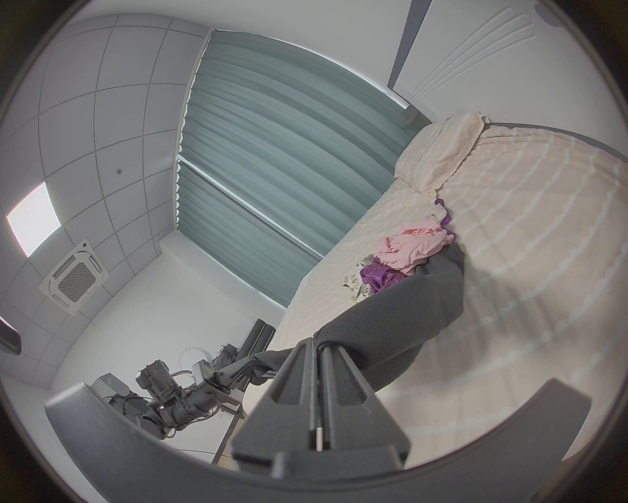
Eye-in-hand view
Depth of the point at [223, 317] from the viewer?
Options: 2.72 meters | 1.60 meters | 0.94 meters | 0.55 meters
2.72 meters
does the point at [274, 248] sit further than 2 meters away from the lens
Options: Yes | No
Yes
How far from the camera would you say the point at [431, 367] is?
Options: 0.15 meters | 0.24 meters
0.24 meters
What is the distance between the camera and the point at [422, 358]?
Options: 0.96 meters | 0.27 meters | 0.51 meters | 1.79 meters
0.27 meters
